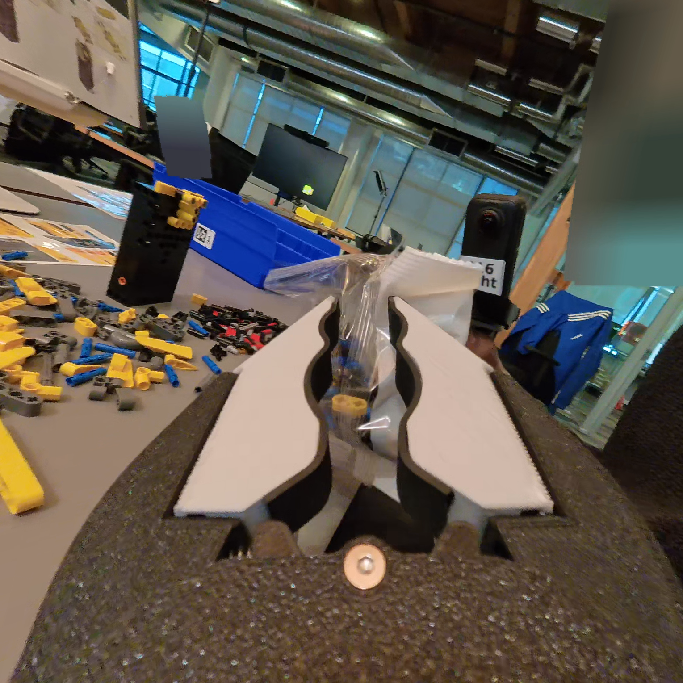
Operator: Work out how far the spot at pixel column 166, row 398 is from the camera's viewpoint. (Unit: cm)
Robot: 24.1 cm from the camera.
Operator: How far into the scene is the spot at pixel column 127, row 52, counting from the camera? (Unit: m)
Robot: 0.490 m.
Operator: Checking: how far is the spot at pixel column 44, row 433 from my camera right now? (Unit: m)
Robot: 0.181 m.
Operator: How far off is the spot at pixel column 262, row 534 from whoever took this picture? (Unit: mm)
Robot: Close to 60 mm.
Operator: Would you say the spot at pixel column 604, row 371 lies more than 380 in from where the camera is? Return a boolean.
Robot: false
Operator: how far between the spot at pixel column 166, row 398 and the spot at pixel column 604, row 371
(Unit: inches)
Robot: I'd say 198.1 in.
